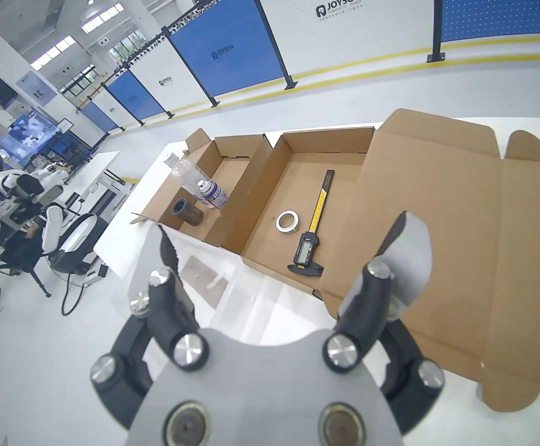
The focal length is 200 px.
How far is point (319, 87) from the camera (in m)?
2.143
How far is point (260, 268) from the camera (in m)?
0.331
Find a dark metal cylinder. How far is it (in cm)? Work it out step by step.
Location: (182, 209)
Opposite edges: (174, 203), (202, 220)
Size in pixels = sqrt((202 - 174)^2 + (220 - 203)^2) = 33 px
Physical size: about 8.7 cm
Distance = focal length * physical size / size in pixels = 200 * 8.7 / 33 = 52.7 cm
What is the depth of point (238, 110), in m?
2.735
